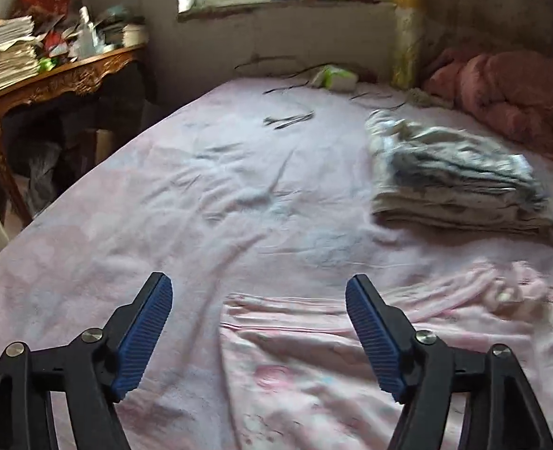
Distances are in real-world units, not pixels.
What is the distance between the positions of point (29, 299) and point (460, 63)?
1.248 m

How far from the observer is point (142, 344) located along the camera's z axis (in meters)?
0.074

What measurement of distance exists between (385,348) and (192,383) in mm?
180

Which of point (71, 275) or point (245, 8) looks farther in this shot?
point (245, 8)

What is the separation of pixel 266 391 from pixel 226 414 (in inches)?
1.40

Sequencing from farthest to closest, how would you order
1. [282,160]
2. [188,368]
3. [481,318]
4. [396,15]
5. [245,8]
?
[245,8], [396,15], [282,160], [481,318], [188,368]

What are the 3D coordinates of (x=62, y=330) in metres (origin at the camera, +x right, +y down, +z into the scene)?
(-0.206, 0.110, 0.215)

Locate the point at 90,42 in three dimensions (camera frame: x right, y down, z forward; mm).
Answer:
(-682, -661, 750)

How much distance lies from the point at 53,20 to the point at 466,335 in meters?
1.554

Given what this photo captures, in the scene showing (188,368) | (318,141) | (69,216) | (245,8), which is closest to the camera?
(188,368)

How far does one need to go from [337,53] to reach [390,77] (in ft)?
0.779

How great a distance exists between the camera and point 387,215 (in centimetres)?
37.3

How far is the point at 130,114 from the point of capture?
90.9cm

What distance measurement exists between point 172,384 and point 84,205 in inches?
13.22

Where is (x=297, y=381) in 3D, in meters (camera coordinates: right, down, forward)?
(0.018, 0.123, 0.204)

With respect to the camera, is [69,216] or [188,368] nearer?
[188,368]

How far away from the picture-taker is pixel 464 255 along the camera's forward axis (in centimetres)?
31.0

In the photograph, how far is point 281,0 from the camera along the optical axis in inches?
37.13

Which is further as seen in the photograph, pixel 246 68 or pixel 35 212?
pixel 246 68

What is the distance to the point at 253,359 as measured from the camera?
0.220 meters

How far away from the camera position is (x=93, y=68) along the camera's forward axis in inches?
30.39

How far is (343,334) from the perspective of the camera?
237mm

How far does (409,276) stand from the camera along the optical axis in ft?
0.960
